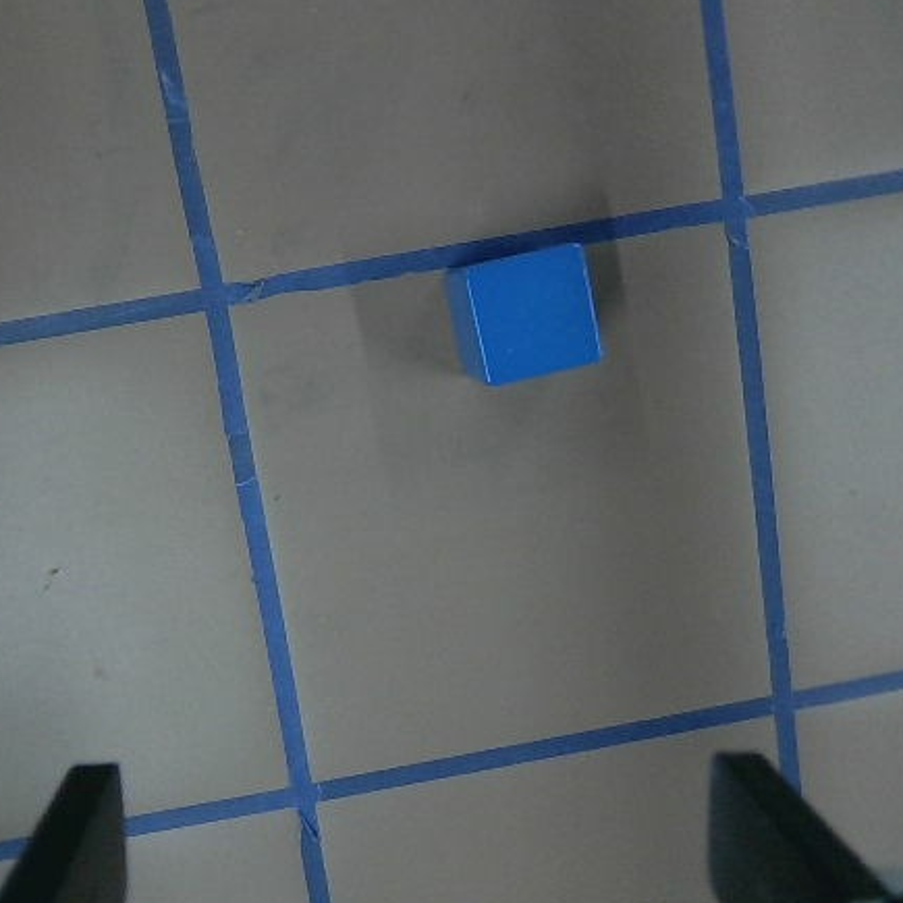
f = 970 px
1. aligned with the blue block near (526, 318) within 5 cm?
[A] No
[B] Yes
[A]
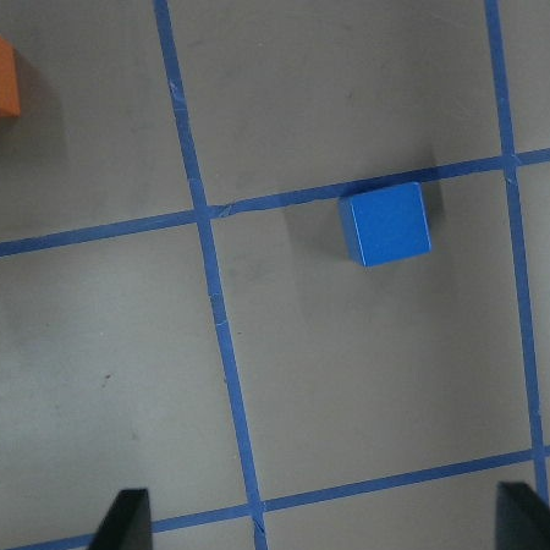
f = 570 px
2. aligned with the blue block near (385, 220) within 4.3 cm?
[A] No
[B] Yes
[A]
